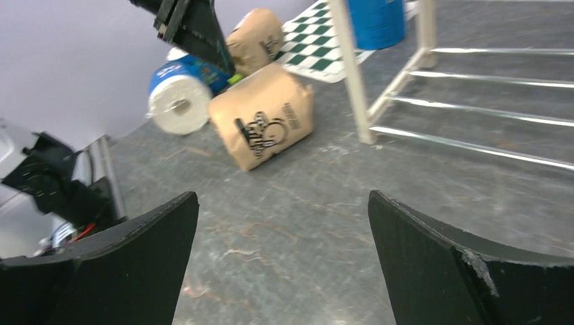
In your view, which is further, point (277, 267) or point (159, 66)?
point (159, 66)

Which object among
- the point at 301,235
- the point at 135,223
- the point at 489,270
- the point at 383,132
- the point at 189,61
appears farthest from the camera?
the point at 189,61

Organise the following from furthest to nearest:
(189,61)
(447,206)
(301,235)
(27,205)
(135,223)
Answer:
(27,205) → (189,61) → (301,235) → (447,206) → (135,223)

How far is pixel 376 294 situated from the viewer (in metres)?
0.258

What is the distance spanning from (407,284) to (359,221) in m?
0.213

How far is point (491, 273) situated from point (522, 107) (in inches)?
14.33

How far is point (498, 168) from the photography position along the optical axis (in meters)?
0.293

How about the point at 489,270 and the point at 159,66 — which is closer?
the point at 489,270

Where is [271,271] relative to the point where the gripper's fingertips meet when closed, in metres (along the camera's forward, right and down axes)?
(0.162, -0.014, 0.098)

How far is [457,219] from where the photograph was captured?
0.275 m

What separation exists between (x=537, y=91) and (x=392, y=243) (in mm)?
356

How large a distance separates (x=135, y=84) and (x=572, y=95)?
805mm

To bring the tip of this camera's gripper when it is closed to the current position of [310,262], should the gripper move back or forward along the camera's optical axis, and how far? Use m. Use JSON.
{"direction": "forward", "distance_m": 0.152}

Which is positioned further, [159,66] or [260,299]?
[159,66]

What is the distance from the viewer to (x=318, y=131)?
0.437 metres

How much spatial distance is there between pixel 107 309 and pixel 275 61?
0.634 metres

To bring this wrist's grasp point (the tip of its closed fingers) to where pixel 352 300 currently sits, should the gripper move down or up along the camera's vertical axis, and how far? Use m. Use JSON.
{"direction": "down", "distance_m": 0.106}

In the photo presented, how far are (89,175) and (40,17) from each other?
1.068ft

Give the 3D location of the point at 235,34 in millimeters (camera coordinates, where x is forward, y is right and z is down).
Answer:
(573, -99, -253)

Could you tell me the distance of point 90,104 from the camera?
27.04 inches

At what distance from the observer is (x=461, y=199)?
0.942 ft

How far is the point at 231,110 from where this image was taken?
37.5cm

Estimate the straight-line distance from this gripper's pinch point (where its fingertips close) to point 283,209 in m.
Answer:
0.215

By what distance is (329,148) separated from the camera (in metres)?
0.403

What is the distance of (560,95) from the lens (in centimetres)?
32.3

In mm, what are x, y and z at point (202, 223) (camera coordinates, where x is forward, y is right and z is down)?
(396, -113, 82)

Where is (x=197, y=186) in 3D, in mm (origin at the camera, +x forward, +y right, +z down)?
(454, -136, 36)
